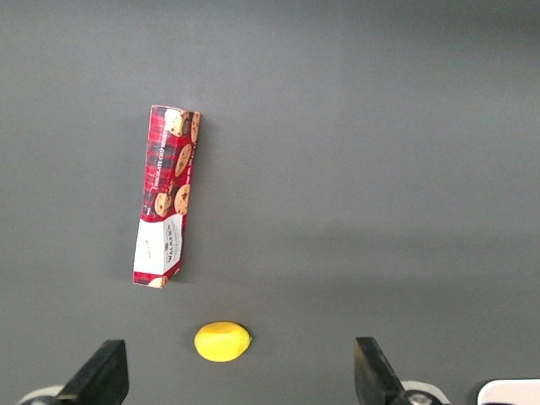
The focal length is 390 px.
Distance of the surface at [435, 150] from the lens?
Maybe 0.559 m.

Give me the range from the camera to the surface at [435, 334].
The camera is 0.608 m from the surface at [435, 334].

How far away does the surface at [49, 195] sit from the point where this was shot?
The depth is 0.554 m.

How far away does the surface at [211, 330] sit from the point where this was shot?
It's 0.566 m away.

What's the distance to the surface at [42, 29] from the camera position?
It's 0.519 m away.

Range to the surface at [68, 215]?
0.559 m, roughly.

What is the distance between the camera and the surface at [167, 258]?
Maybe 0.514 m.

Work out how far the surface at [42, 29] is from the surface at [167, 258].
Estimated: 0.345 m.

